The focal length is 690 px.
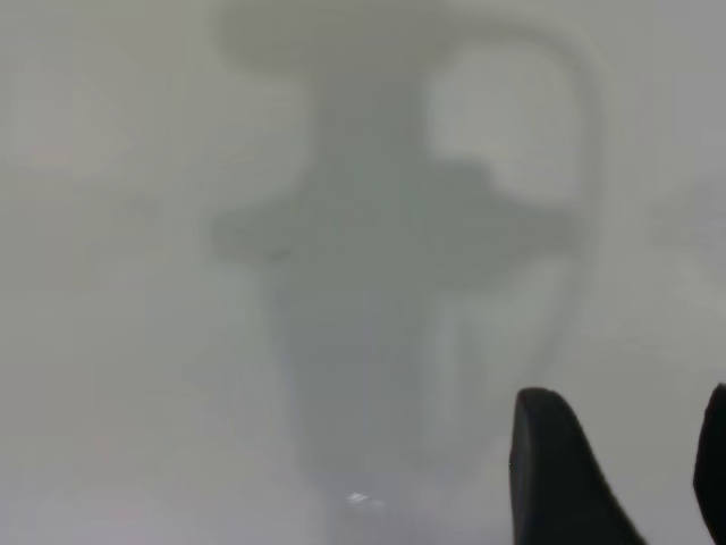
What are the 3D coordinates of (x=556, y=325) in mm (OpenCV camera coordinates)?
(85, 20, 319)

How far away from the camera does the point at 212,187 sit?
0.302 meters

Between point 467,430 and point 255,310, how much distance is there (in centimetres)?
11.6

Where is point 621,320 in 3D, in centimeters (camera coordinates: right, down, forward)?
(11.4, 1.8, 31.8)

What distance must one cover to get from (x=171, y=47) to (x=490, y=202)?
148 mm

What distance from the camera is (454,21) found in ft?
0.930

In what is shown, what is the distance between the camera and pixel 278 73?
28.9cm

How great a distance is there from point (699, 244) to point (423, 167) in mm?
126

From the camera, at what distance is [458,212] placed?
0.305m

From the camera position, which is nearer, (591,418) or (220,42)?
(220,42)

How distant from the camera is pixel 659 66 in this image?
288 millimetres

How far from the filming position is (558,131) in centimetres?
29.5

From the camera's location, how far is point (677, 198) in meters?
0.303

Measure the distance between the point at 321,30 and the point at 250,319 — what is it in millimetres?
130

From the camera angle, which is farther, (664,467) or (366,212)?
(664,467)

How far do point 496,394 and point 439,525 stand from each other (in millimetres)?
75

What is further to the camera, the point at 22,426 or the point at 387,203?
the point at 22,426

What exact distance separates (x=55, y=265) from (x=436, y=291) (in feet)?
0.560

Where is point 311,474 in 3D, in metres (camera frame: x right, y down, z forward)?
(-0.029, 0.095, 0.341)

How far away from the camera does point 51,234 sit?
30.8cm

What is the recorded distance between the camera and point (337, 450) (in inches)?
13.27
